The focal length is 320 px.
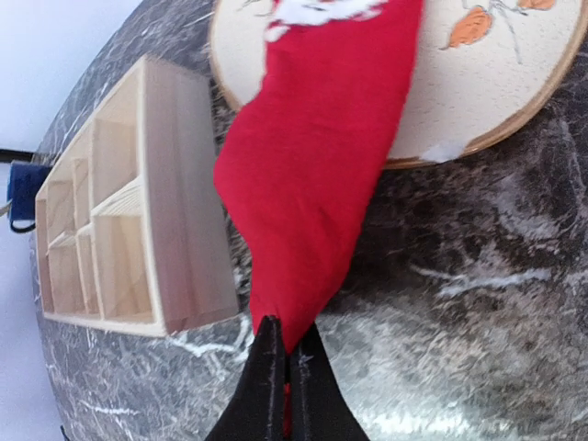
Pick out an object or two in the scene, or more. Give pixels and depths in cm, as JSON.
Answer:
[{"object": "sock", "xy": [322, 165], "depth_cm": 11.1}]

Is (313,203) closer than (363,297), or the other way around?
(313,203)

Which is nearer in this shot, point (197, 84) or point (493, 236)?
point (493, 236)

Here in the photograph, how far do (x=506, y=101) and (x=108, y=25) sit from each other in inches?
18.81

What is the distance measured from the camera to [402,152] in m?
0.104

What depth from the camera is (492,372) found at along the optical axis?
0.101 m

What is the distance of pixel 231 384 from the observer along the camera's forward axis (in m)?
0.184

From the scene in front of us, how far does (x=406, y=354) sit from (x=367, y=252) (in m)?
0.049

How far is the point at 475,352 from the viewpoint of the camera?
0.106 metres

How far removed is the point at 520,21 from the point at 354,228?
0.110m

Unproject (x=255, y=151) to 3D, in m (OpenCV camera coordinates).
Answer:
(-0.011, -0.028, 0.120)

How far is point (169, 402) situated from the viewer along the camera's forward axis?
0.743ft

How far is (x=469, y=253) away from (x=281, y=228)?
0.075 meters

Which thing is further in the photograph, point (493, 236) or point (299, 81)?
point (299, 81)

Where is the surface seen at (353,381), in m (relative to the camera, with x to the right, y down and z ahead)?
(0.033, 0.078, 0.137)

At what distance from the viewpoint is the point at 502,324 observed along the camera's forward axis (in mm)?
101

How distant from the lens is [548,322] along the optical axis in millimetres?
89

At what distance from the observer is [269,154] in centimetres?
11.8
